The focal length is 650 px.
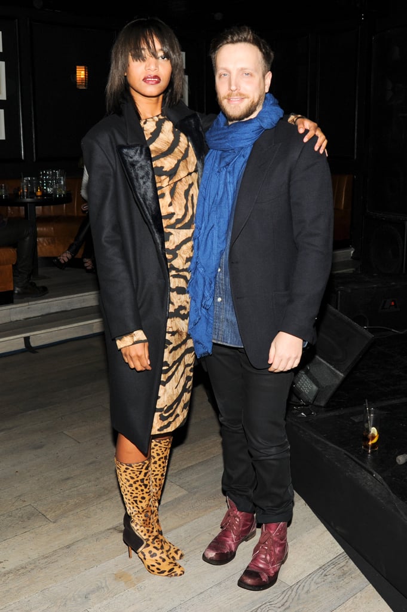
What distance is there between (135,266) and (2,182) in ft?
17.0

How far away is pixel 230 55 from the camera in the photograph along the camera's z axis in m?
1.85

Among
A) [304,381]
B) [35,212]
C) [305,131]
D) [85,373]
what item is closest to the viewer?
[305,131]

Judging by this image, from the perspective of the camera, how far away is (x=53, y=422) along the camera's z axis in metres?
3.45

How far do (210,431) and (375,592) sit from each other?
4.51ft

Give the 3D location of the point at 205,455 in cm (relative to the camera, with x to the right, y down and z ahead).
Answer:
(1, 72, 312)

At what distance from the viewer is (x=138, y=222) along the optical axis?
6.22ft

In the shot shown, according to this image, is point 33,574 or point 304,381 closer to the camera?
point 33,574

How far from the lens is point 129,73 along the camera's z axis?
188 centimetres

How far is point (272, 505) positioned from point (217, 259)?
0.83 meters

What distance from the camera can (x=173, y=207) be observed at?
6.42ft

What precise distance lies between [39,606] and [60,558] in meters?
0.26

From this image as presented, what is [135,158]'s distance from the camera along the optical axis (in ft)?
6.02

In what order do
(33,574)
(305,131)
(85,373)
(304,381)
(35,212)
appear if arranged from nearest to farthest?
(305,131), (33,574), (304,381), (85,373), (35,212)

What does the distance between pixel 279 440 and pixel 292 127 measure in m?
0.96

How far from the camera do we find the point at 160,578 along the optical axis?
86.7 inches

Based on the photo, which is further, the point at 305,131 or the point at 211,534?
the point at 211,534

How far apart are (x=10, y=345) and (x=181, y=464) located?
204cm

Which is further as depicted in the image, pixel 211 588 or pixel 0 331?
pixel 0 331

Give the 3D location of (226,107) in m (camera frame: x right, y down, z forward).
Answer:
(0.07, -0.58, 1.90)

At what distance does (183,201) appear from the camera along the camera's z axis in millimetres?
1981

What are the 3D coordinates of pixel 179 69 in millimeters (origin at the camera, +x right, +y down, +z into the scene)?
(-72, -712, 1959)

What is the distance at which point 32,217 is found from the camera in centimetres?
600
